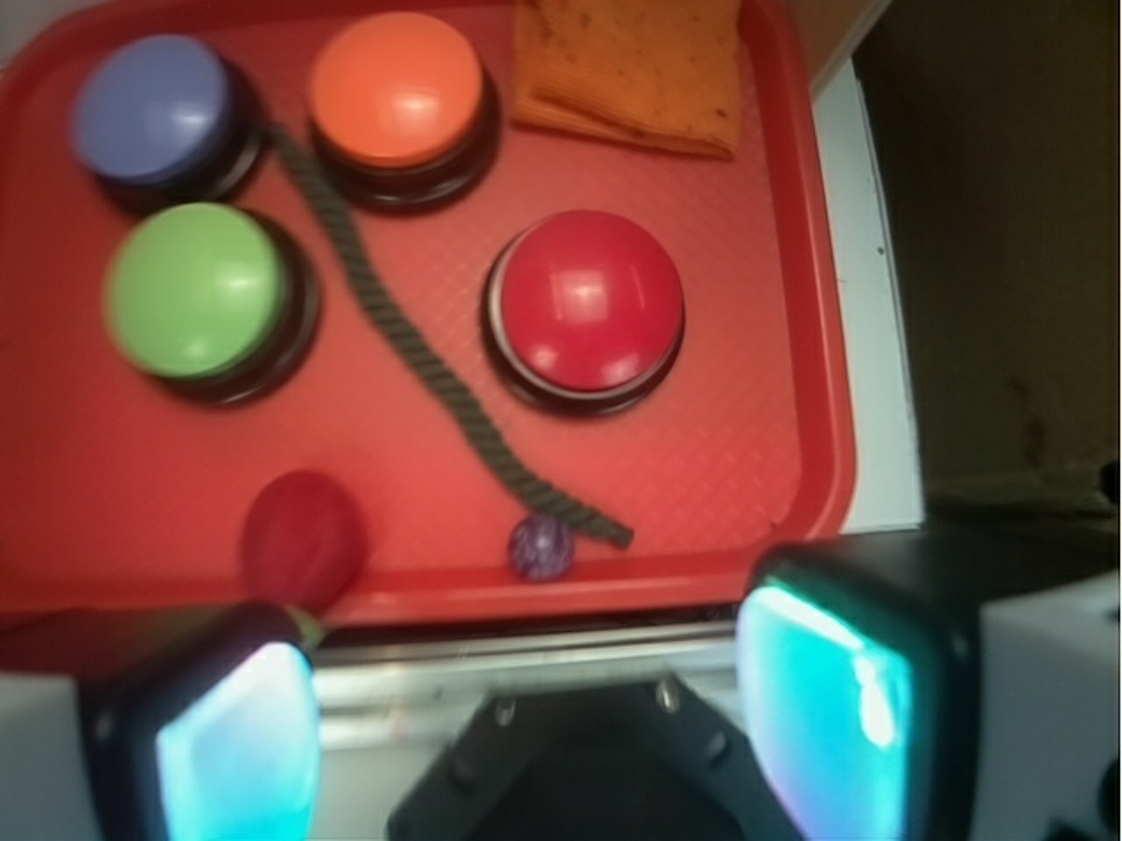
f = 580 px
Quick one: is the ball located at [542, 549] under 0.01 metres wide? Return a boolean. false
What's the distance from my viewpoint to the ball located at [542, 549]? Reply in plain English. It's about 0.223 metres away.
